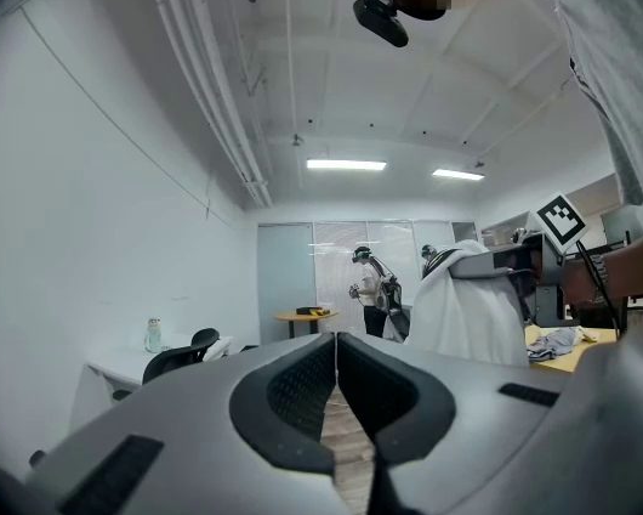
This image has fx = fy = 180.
the surface at <366, 221> depth:
358 cm
the surface at <227, 307> observed depth:
249 cm
the surface at <364, 224> distance from viewpoint:
358 cm
sensor-to-surface at <336, 295> distance:
337 cm
the surface at <399, 213> or the surface at <227, 329> in front:
the surface at <227, 329>
measured distance the surface at <366, 221> to the surface at <254, 205>:
229 cm
